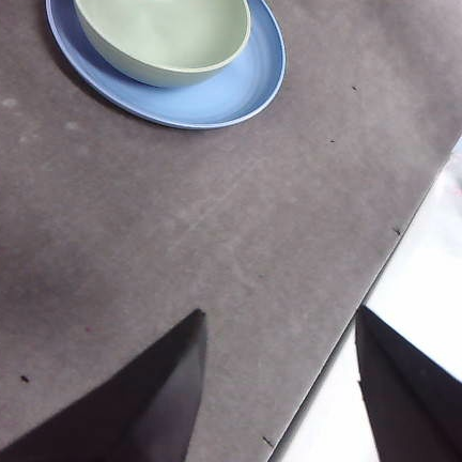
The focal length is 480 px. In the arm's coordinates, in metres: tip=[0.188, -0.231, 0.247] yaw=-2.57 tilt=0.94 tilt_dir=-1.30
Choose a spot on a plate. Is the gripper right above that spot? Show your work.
Plate: at (224, 101)
Where the gripper would land: (150, 423)
Offset right in the picture ≈ 0.027 m
Offset up in the picture ≈ 0.260 m
Picture right, in the arm's axes = (cos(yaw), sin(yaw)) = (cos(-2.57), sin(-2.57)) = (-0.841, -0.541)
Picture up, in the arm's axes = (-sin(yaw), cos(yaw)) = (0.541, -0.841)
Move = offset right · picture right + offset up · picture up = 0.027 · (-0.841, -0.541) + 0.260 · (0.541, -0.841) = (0.118, -0.233) m
Target = tip + move = (0.188, -0.231) + (0.118, -0.233) = (0.306, -0.464) m
Distance to move = √(0.118² + (-0.233)²) = 0.261 m
Lined up (within 0.02 m)? 0.261 ≥ 0.02, so no
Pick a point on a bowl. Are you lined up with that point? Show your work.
Bowl: at (164, 13)
Where the gripper would land: (150, 423)
Offset right in the picture ≈ -0.035 m, ignoring height (the point only appears right of the landing spot because of the viewpoint)
Offset up in the picture ≈ 0.335 m
Picture right, in the arm's axes = (cos(yaw), sin(yaw)) = (cos(-2.57), sin(-2.57)) = (-0.841, -0.541)
Picture up, in the arm's axes = (-sin(yaw), cos(yaw)) = (0.541, -0.841)
Move = offset right · picture right + offset up · picture up = -0.035 · (-0.841, -0.541) + 0.335 · (0.541, -0.841) = (0.211, -0.263) m
Target = tip + move = (0.188, -0.231) + (0.211, -0.263) = (0.399, -0.494) m
Distance to move = √(0.211² + (-0.263)²) = 0.337 m
Lined up (within 0.02 m)? 0.337 ≥ 0.02, so no
